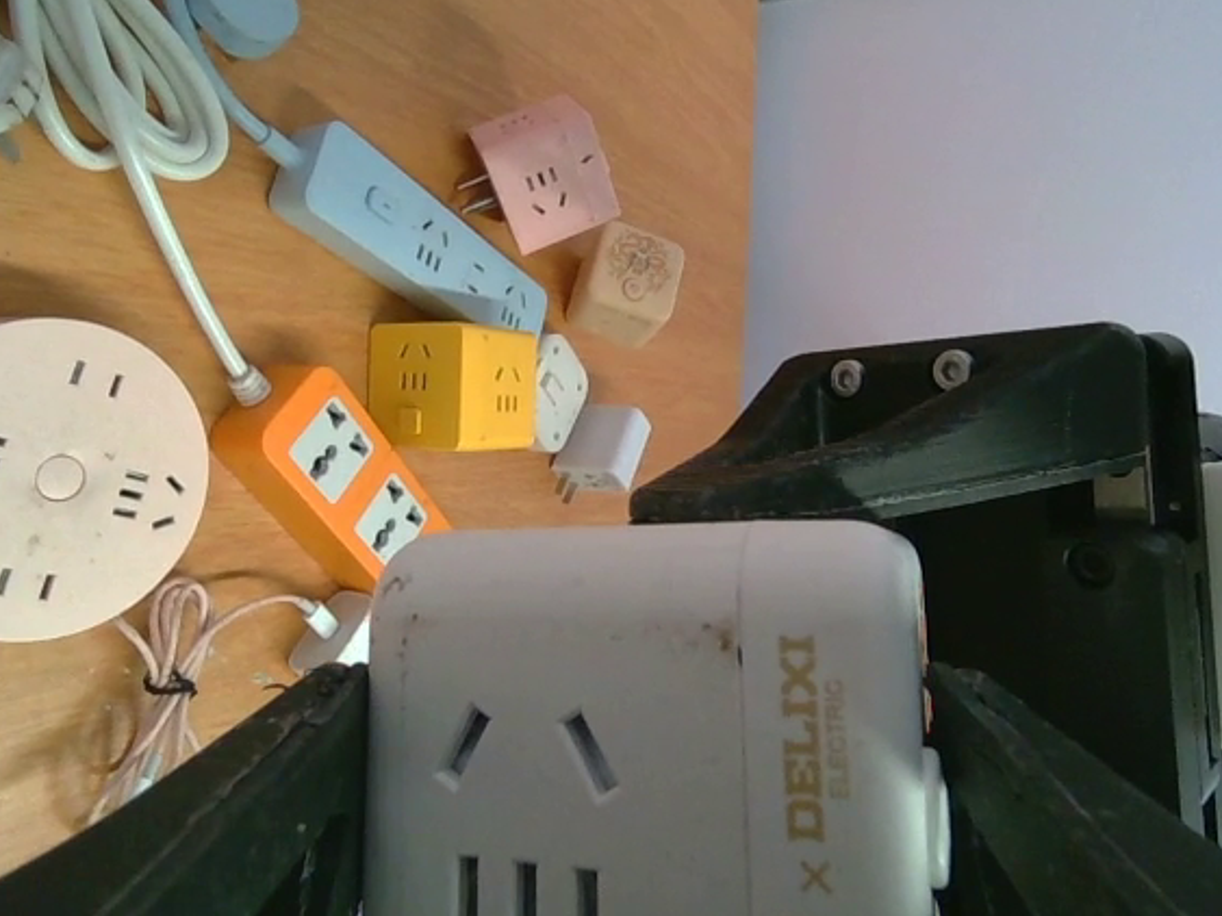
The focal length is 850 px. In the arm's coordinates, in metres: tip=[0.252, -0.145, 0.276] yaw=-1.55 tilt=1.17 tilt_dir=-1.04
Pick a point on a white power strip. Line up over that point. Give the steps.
White power strip: at (645, 732)
Where the gripper would land: left of the image
Gap right in the image ≈ -0.014 m, after correcting for the viewing angle (in raw pixels, the point is right of the landing spot)
Gap up in the image ≈ 0.003 m
Image right, in the arm's axes = (cos(yaw), sin(yaw)) = (cos(-1.55), sin(-1.55)) = (0.021, -1.000)
Image up, in the arm's axes = (-sin(yaw), cos(yaw)) = (1.000, 0.021)
Move = gap right * image right + gap up * image up = -0.014 * (0.021, -1.000) + 0.003 * (1.000, 0.021) = (0.003, 0.014) m
Goal = tip + move = (0.252, -0.145) + (0.003, 0.014) = (0.255, -0.131) m
Length of the move = sqrt(0.003^2 + 0.014^2) = 0.014 m
Lined up to begin with (within 0.02 m)? 0.014 < 0.02, so yes
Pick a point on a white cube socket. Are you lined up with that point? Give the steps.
White cube socket: at (558, 389)
Where the gripper would land: left of the image
Gap right in the image ≈ 0.365 m
Gap up in the image ≈ 0.050 m
Image right, in the arm's axes = (cos(yaw), sin(yaw)) = (cos(-1.55), sin(-1.55)) = (0.021, -1.000)
Image up, in the arm's axes = (-sin(yaw), cos(yaw)) = (1.000, 0.021)
Move = gap right * image right + gap up * image up = 0.365 * (0.021, -1.000) + 0.050 * (1.000, 0.021) = (0.058, -0.364) m
Goal = tip + move = (0.252, -0.145) + (0.058, -0.364) = (0.310, -0.509) m
Length of the move = sqrt(0.058^2 + (-0.364)^2) = 0.369 m
Lined up (within 0.02 m)? 0.369 >= 0.02, so no
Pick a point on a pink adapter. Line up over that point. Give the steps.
Pink adapter: at (545, 176)
Where the gripper would land: left of the image
Gap right in the image ≈ 0.279 m
Gap up in the image ≈ 0.156 m
Image right, in the arm's axes = (cos(yaw), sin(yaw)) = (cos(-1.55), sin(-1.55)) = (0.021, -1.000)
Image up, in the arm's axes = (-sin(yaw), cos(yaw)) = (1.000, 0.021)
Move = gap right * image right + gap up * image up = 0.279 * (0.021, -1.000) + 0.156 * (1.000, 0.021) = (0.162, -0.276) m
Goal = tip + move = (0.252, -0.145) + (0.162, -0.276) = (0.414, -0.421) m
Length of the move = sqrt(0.162^2 + (-0.276)^2) = 0.320 m
Lined up to begin with (within 0.02 m)? 0.320 >= 0.02, so no
